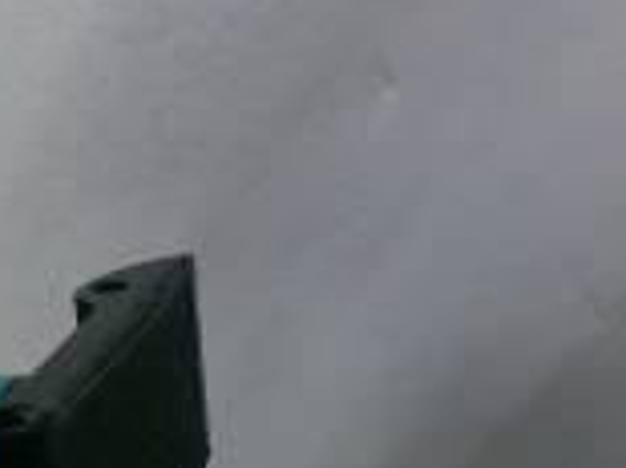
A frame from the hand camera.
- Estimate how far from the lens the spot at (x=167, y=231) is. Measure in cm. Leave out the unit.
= 13.4
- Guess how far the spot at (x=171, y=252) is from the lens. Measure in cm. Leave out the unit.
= 13.5
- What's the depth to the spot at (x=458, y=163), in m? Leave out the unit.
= 0.121
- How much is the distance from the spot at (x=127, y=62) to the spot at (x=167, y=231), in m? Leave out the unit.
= 0.025
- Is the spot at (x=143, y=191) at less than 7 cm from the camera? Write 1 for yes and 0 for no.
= 0
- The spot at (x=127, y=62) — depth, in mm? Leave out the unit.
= 131
